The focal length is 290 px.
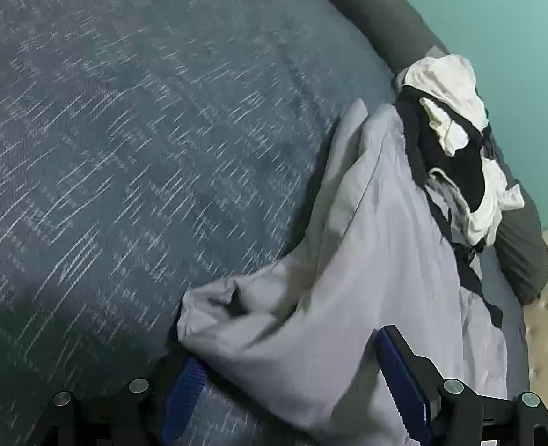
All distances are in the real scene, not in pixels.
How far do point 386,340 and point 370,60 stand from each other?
2.080 ft

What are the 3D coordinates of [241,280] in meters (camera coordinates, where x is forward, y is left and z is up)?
(0.118, 0.014, -0.024)

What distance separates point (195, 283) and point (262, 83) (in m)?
0.162

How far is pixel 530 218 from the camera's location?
78.0 centimetres

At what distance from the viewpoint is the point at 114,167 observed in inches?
4.47

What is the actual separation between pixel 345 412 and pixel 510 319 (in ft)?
3.473

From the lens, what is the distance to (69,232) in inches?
3.63

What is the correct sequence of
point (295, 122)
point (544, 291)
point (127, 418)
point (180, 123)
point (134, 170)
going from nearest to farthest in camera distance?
point (127, 418) < point (134, 170) < point (180, 123) < point (295, 122) < point (544, 291)

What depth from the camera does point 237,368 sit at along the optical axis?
9.4 centimetres

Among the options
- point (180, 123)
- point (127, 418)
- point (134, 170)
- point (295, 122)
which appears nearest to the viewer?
point (127, 418)

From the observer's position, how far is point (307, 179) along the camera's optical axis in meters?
0.197

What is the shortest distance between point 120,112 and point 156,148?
0.092 ft

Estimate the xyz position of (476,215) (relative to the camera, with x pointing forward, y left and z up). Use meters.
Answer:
(0.534, -0.451, 0.027)

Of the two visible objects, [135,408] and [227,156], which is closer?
[135,408]

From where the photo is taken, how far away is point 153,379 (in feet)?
0.251

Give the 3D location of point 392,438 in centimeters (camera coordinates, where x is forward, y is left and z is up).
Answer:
(11.0, -6.1, -11.2)

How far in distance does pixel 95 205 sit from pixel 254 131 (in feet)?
0.353

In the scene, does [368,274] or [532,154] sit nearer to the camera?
[368,274]

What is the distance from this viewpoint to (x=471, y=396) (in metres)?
0.058

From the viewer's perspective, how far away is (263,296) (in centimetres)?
11.6

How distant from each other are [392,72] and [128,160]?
75.4 centimetres

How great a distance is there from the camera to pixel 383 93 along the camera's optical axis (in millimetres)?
482

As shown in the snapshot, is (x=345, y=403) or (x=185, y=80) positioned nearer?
(x=345, y=403)
